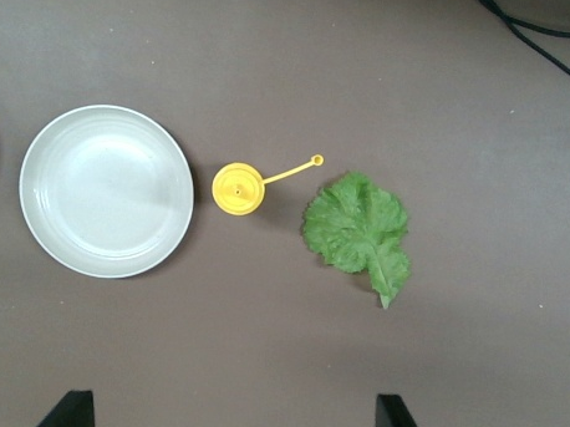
Measured along the approach axis, the fingertips are short of the green lettuce leaf by 16.5 inches.
For the TCP to aim directly at the green lettuce leaf, the required in-plane correction is 4.6 inches right and 0.8 inches up.
